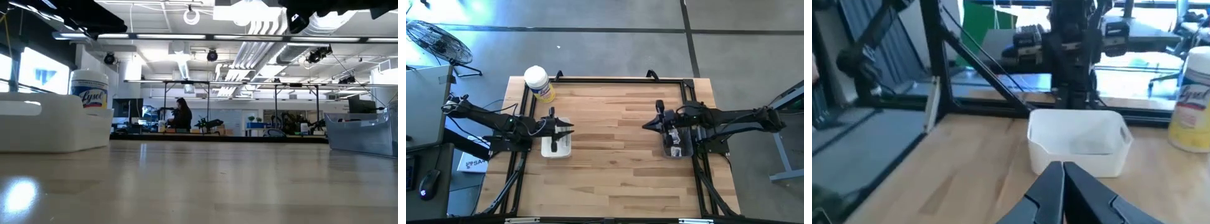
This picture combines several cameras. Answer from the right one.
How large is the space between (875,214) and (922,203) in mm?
73

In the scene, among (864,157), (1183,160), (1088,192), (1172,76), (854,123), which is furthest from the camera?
(1172,76)

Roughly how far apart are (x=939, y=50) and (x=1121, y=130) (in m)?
0.474

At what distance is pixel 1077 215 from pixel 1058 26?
0.402 metres

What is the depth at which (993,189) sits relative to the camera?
49.4cm

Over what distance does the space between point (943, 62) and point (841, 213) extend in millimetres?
402

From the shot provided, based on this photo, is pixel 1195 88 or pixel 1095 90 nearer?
pixel 1195 88

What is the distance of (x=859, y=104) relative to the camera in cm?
85.3

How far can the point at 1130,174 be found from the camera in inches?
19.95

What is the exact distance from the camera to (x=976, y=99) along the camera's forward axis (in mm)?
816

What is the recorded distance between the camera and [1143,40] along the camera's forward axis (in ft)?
3.189

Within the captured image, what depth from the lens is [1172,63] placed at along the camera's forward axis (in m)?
3.228

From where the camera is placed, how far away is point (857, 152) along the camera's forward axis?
63.7cm

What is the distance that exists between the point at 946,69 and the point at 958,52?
2.48 inches

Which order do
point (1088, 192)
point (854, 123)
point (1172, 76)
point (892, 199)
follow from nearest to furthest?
point (1088, 192), point (892, 199), point (854, 123), point (1172, 76)

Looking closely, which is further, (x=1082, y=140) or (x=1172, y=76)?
(x=1172, y=76)

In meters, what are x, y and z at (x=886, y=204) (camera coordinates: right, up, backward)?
(-0.211, -0.159, -0.476)

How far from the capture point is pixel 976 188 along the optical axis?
499mm

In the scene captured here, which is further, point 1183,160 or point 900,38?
point 900,38

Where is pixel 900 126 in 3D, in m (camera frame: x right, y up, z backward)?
(-0.289, -0.039, -0.742)

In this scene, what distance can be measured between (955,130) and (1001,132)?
0.117m

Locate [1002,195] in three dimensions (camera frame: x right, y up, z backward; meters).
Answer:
(-0.015, -0.149, -0.479)

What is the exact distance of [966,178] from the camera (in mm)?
525
